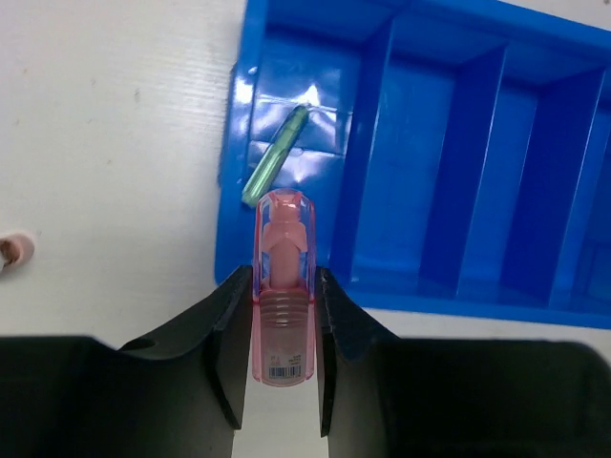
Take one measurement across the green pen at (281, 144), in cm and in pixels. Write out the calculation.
Actual size ~ 8.8 cm
Edges: (247, 203), (305, 105)
Size in pixels = sqrt((305 - 247)**2 + (203 - 105)**2) = 114 px
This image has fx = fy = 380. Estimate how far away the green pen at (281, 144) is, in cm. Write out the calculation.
Distance = focal length * actual size / size in pixels = 380 * 8.8 / 114 = 29.3 cm
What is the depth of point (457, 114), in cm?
30.0
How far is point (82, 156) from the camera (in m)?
0.275
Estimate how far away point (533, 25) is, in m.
0.231
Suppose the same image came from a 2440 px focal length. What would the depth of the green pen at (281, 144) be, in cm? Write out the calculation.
Distance = focal length * actual size / size in pixels = 2440 * 8.8 / 114 = 188.4 cm
